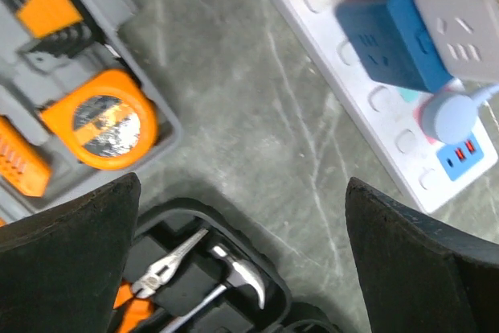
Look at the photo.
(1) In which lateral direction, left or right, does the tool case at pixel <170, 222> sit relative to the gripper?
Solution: left
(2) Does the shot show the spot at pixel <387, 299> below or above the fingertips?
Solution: below
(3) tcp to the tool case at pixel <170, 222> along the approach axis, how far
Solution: about 36 mm
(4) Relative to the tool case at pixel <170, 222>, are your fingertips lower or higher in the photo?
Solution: higher
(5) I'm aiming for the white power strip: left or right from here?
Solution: right
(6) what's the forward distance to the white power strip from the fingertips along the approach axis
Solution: about 96 mm
